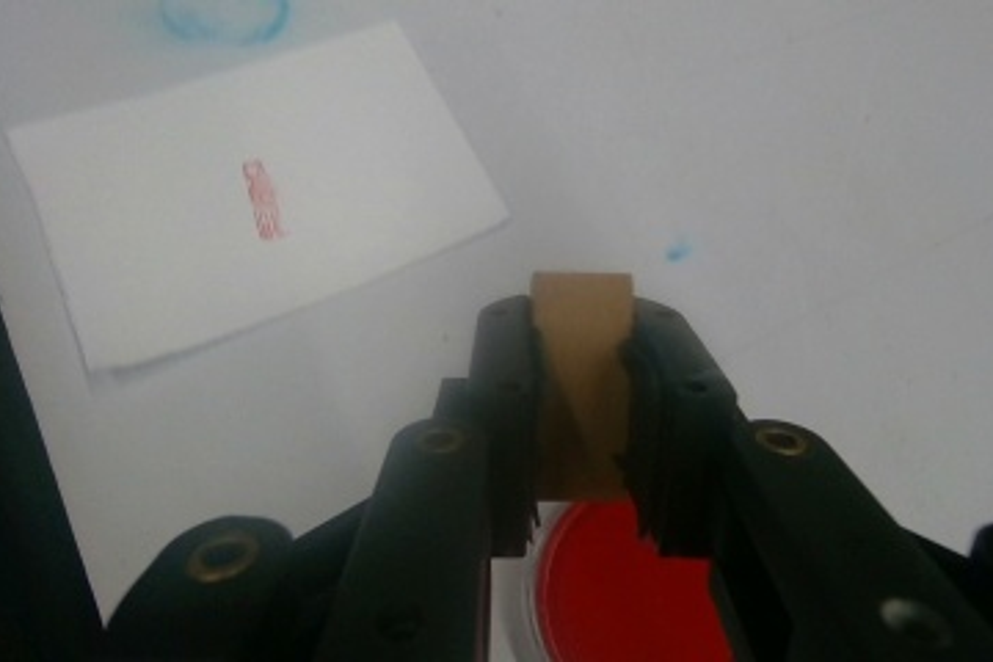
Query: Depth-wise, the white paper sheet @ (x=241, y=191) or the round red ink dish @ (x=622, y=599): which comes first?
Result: the round red ink dish
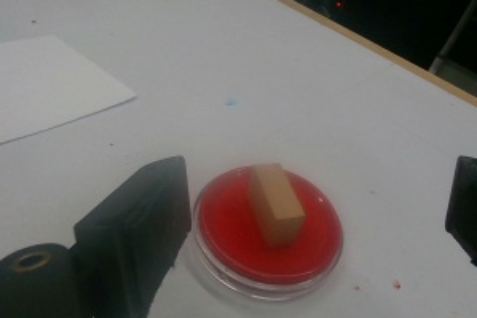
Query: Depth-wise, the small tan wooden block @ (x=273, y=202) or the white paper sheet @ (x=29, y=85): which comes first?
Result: the small tan wooden block
